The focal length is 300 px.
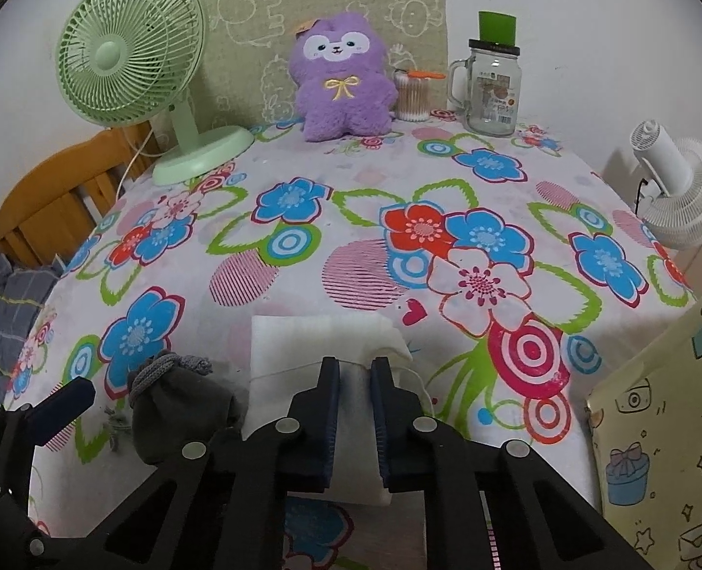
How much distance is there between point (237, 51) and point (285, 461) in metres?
0.558

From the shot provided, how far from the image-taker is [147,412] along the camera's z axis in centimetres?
10.5

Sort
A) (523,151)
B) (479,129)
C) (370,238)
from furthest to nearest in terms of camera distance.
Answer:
(479,129) → (523,151) → (370,238)

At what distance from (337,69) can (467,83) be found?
0.178 m

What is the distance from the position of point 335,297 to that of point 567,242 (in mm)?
193

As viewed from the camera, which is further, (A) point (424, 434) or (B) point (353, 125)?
(B) point (353, 125)

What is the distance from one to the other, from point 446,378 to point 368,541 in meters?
0.088

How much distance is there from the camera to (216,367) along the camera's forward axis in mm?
158

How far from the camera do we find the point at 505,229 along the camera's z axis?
0.214 metres

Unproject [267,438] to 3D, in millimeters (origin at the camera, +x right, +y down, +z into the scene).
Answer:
(-22, 41, 71)

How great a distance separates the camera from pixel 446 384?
0.140 meters

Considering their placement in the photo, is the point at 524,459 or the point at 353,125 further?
the point at 353,125

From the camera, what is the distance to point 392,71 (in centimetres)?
40.5

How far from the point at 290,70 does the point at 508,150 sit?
0.324 m

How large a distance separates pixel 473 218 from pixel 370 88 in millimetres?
236

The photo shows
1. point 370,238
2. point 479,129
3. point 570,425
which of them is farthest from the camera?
point 479,129

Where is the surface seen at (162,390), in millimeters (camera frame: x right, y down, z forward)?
(-87, 48, 113)

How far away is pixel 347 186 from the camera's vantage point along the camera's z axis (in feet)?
0.906

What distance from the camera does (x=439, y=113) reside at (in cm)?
43.6

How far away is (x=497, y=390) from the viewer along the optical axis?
13.2 centimetres

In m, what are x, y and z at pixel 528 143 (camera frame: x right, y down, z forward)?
(0.253, -0.203, 0.342)

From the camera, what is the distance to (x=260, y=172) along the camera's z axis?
12.69 inches

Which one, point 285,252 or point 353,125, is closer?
point 285,252
